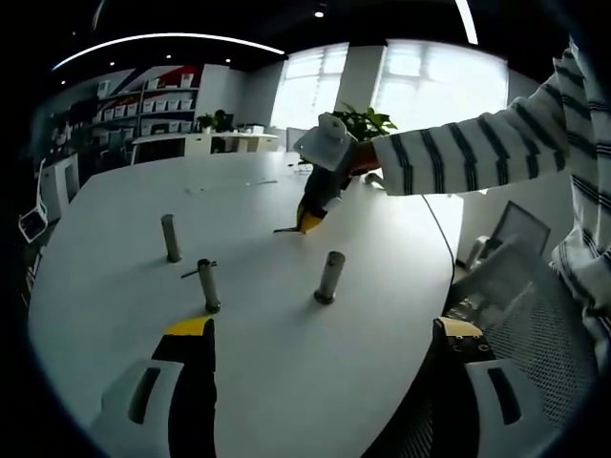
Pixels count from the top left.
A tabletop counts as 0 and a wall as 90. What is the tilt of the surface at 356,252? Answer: About 0°
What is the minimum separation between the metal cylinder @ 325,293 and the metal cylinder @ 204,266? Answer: About 0.112 metres
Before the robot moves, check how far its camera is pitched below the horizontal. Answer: About 28°
